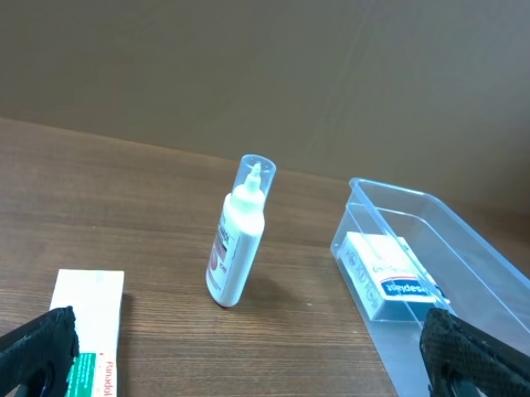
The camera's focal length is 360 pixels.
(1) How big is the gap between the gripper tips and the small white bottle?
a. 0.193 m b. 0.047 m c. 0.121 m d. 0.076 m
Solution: a
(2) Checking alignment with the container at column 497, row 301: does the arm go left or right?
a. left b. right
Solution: b
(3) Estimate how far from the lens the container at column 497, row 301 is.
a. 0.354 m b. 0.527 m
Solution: a
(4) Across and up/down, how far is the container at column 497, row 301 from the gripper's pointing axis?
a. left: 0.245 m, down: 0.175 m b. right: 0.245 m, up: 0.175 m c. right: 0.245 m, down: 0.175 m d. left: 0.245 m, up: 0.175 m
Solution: c
